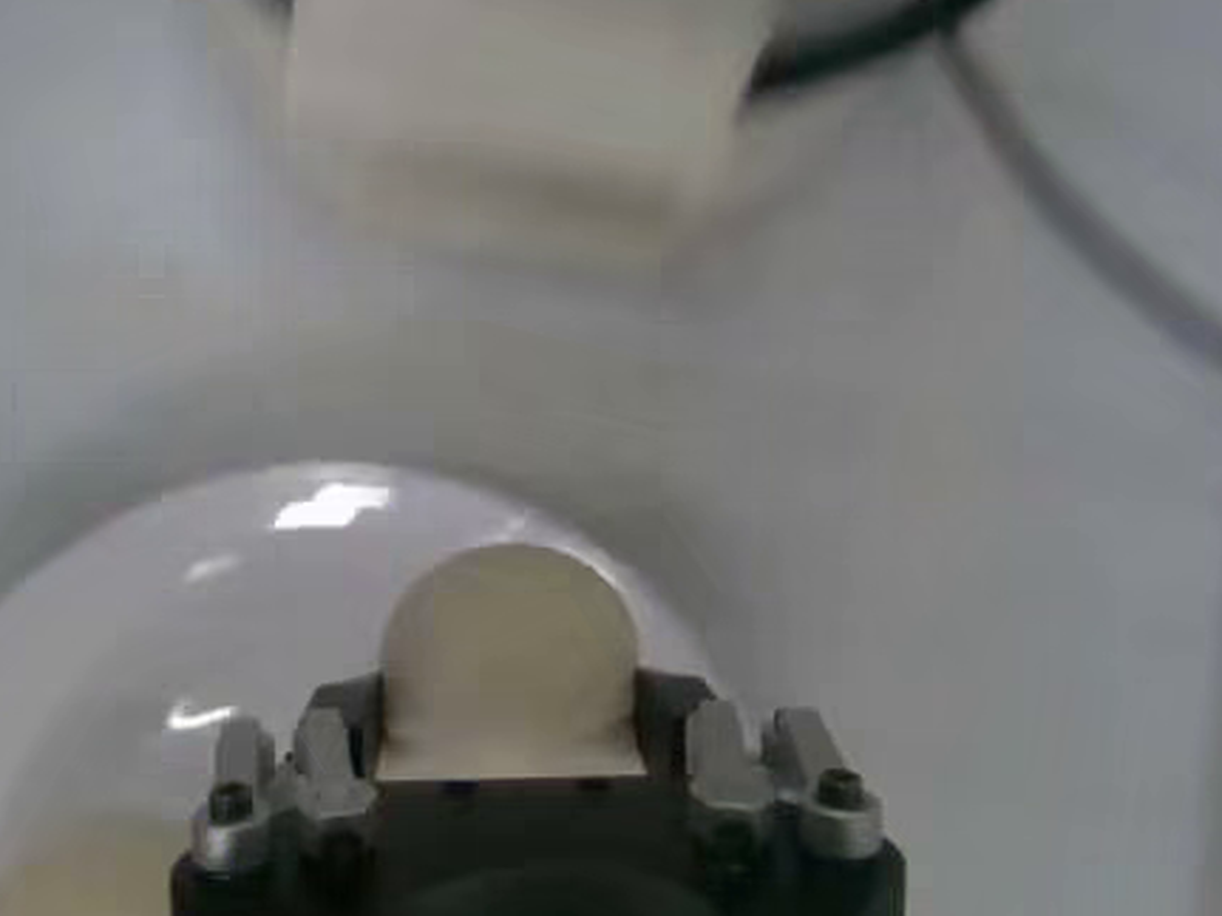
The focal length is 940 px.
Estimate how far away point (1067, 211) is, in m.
0.405
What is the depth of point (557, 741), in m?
0.225
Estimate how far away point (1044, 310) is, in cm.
39.9
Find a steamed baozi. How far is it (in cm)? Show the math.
Position in the image: (511, 659)
Endpoints: (381, 660), (639, 660)
Size in the image = 639 - 381 = 258 px
Real size: about 6.4 cm
Distance = focal length * real size / size in the image = 940 * 6.4 / 258 = 23.3 cm
